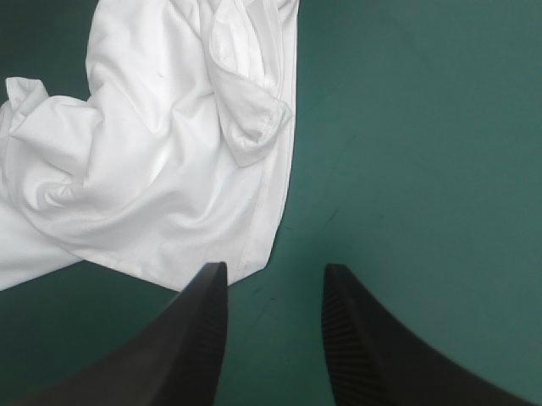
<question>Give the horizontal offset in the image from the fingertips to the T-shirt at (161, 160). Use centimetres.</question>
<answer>Left by 9.2 cm</answer>
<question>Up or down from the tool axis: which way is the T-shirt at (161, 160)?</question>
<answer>Down</answer>
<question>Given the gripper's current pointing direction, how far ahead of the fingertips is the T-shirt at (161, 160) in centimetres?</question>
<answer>Approx. 22.9 cm</answer>
